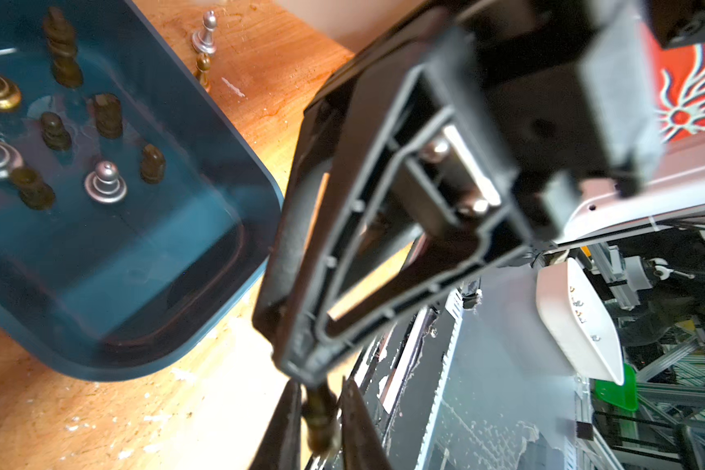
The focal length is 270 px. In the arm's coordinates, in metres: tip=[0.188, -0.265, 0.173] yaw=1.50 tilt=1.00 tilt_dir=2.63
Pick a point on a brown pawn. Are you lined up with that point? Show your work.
Brown pawn: at (154, 164)
Where the gripper would land if it went straight down: (209, 373)
Offset right in the image ~ -0.069 m
Offset up in the image ~ 0.136 m
Image right, in the arm's axes = (cos(yaw), sin(yaw)) = (cos(1.50), sin(1.50)) = (0.071, 0.997)
Image up, in the arm's axes = (-sin(yaw), cos(yaw)) = (-0.997, 0.071)
Move = offset right * image right + offset up * image up = -0.069 * (0.071, 0.997) + 0.136 * (-0.997, 0.071) = (-0.140, -0.059) m
New position = tip + move = (0.188, -0.265) + (-0.140, -0.059) = (0.048, -0.324) m
Distance to move = sqrt((-0.140)**2 + (-0.059)**2) = 0.152 m
Lined up (within 0.02 m)? 0.152 >= 0.02, so no
